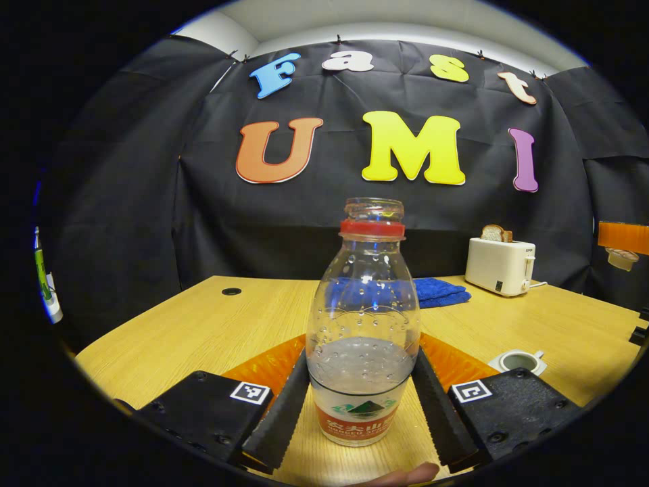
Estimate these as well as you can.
(1) Please tell me whether the spot at pixel <508, 316> or the spot at pixel <284, 142> is farther from the camera.
Solution: The spot at pixel <284, 142> sits farther back.
(2) 30 cm — is the spot at pixel <484, 132> closer than that to the camera?
Solution: No
(3) Along the viewing direction, how far away is the table near <204, 325>?
Solution: Close to 33.1 cm.
